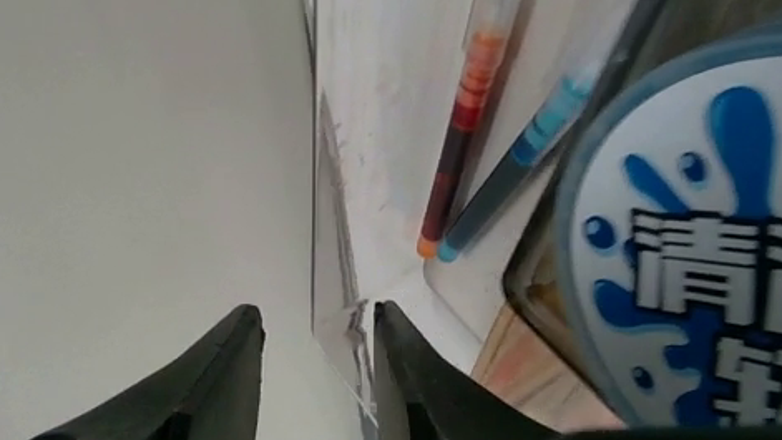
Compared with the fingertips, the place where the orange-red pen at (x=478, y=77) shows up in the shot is higher.
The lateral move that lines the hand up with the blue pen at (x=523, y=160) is 0.061 meters to the right.
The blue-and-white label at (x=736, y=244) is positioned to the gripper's right.
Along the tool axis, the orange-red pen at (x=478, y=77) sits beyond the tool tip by 0.079 meters.
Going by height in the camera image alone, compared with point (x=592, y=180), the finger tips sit lower.
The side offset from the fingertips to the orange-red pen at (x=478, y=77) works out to 0.047 meters to the right.
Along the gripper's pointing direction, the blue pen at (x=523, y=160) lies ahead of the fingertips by 0.063 meters.
